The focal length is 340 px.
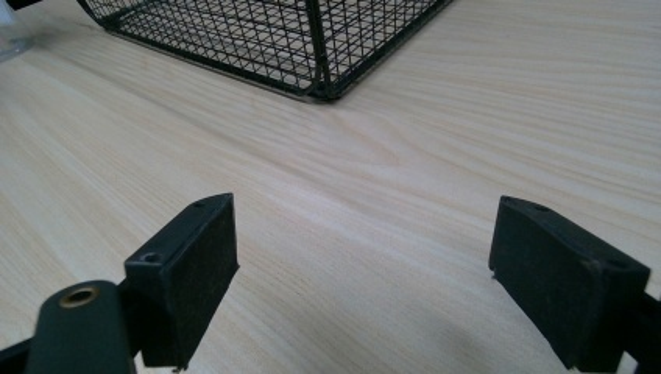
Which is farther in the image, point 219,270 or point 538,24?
point 538,24

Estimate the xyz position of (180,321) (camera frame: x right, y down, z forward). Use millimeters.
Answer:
(-27, 25, 62)

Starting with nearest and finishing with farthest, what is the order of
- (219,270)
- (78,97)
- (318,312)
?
(219,270) → (318,312) → (78,97)

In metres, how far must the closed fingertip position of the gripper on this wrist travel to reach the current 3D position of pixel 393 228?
0.04

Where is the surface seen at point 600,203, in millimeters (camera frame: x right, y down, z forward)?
(112, 7, 139)

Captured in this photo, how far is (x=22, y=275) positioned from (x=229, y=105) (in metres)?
0.14

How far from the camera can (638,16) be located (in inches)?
9.13

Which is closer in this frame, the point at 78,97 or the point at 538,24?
the point at 538,24

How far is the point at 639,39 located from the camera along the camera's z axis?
213 mm

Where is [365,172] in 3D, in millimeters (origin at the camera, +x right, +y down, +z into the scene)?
(18, -7, 171)

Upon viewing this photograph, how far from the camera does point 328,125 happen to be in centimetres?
20.1

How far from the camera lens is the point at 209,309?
0.244ft

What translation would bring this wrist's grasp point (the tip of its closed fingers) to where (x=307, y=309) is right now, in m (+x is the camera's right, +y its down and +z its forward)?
(-0.017, 0.040, 0.015)

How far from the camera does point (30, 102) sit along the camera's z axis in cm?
28.1

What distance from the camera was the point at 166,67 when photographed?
0.29 metres

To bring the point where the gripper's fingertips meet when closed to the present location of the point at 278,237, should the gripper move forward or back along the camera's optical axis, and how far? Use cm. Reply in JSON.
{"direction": "forward", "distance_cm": 4.0}

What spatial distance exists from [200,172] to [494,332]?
0.16 meters

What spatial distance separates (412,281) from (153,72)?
0.892 feet

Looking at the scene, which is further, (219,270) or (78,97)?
(78,97)

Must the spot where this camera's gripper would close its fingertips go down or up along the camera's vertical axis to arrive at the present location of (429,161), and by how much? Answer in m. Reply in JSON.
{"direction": "up", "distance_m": 0.019}

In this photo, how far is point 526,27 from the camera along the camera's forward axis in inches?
9.64

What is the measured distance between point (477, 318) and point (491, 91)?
14.0 centimetres

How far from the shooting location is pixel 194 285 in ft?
0.22

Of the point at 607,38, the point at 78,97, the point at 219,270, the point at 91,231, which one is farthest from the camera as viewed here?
the point at 78,97

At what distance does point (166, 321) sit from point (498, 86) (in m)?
0.21

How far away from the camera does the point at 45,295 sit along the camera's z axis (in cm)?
15.0

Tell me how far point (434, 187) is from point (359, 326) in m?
0.07
